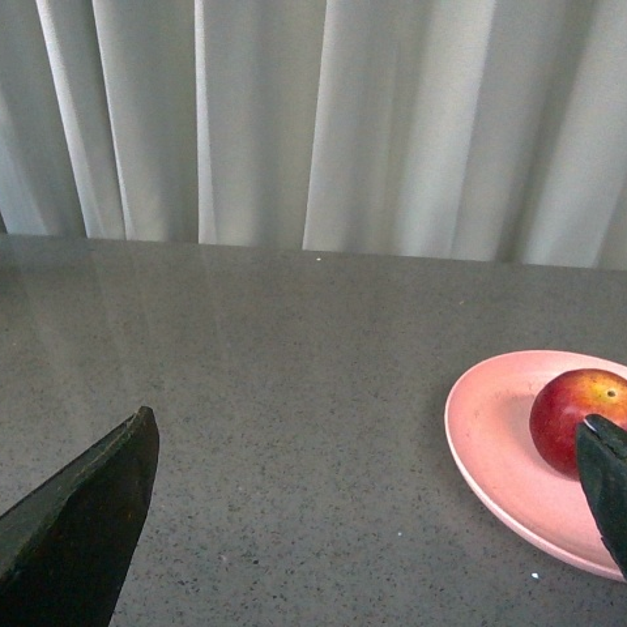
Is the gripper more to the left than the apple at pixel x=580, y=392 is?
yes
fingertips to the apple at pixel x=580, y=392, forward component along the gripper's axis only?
about 212 mm
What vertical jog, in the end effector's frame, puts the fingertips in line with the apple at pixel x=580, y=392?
down 155 mm
